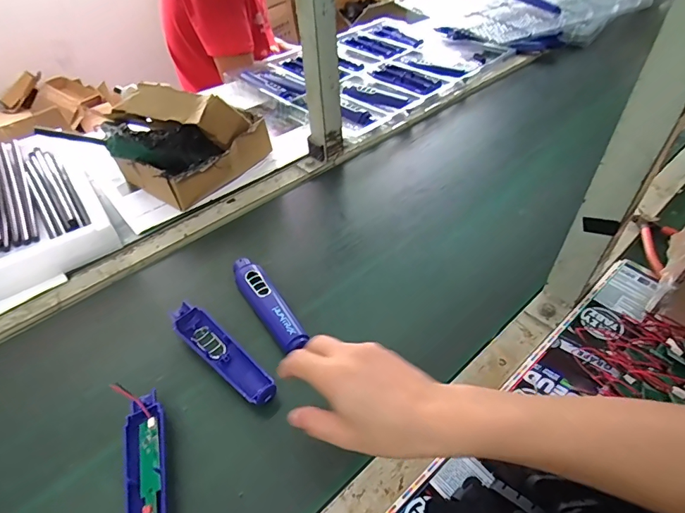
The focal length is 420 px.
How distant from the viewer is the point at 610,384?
0.387m

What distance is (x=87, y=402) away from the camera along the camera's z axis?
1.507ft

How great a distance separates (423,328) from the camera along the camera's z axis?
0.560m

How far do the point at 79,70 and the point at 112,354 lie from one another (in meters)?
2.074

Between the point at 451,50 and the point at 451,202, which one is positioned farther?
the point at 451,50

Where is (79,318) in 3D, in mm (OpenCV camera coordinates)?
(-330, 78, 526)

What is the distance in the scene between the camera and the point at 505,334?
1.570 feet

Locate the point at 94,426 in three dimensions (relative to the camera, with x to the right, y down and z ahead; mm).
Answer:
(-260, 178, 441)

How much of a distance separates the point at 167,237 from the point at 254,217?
0.131m

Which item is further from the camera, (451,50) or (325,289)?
(451,50)

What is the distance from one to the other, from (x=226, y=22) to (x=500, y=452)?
1.102 meters

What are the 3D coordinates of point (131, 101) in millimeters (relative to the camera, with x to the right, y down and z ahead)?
(-343, -251, 683)

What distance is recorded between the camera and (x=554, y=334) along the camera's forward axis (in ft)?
1.512

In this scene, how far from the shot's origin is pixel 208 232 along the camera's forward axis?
2.050 feet

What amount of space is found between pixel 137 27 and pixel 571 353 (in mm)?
2308

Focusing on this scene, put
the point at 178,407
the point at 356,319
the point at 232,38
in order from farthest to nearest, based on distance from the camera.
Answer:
the point at 232,38, the point at 356,319, the point at 178,407

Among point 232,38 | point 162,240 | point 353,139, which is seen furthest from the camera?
point 232,38

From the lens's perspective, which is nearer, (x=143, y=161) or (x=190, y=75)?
(x=143, y=161)

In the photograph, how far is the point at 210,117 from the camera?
64.0 centimetres

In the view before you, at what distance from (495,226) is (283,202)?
33.0cm

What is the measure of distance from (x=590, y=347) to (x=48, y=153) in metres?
0.890

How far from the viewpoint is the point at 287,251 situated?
0.618 metres

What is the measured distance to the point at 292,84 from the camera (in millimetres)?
926
